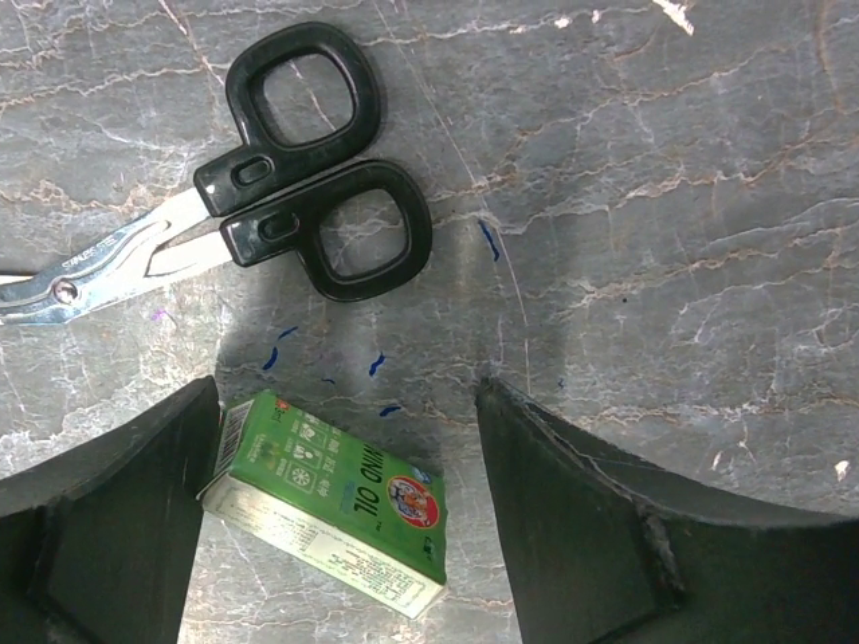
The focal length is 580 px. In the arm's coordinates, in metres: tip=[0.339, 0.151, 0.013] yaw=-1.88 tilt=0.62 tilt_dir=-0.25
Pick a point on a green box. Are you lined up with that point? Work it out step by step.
Green box: at (333, 502)
Spot straight below the gripper: (347, 382)
Gap right in the picture ≈ -0.002 m
Gap up in the picture ≈ -0.017 m
Picture right, in the arm's axes = (cos(yaw), sin(yaw)) = (cos(-1.88), sin(-1.88)) = (-0.304, -0.953)
Picture up, in the arm's axes = (-sin(yaw), cos(yaw)) = (0.953, -0.304)
Move = gap right · picture right + gap up · picture up = -0.002 · (-0.304, -0.953) + (-0.017) · (0.953, -0.304) = (-0.016, 0.007) m
Target = tip + move = (0.339, 0.151) + (-0.016, 0.007) = (0.323, 0.158) m
Distance to move = √((-0.016)² + 0.007²) = 0.017 m
Lined up (within 0.02 m)? 0.017 < 0.02, so yes
